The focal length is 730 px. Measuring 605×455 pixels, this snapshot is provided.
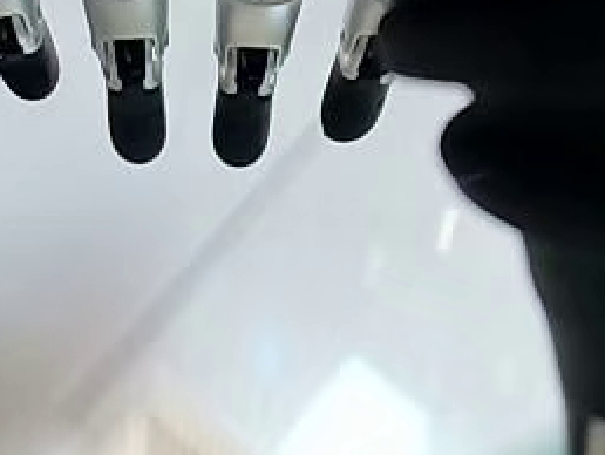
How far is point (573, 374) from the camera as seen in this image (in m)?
0.067

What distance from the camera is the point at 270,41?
0.170 metres

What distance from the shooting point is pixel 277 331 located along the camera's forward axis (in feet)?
2.399

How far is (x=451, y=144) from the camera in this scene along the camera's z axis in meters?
0.074

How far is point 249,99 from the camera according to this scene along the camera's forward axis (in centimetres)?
18.9

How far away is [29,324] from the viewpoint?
68.1 centimetres

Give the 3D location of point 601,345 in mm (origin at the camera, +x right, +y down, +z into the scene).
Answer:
(24, 10, 62)

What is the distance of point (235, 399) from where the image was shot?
2.317ft

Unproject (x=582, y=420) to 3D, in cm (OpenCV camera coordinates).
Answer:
(2.6, 1.8, 7.2)

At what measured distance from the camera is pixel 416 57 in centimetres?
6.8

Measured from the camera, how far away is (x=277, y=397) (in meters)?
0.714
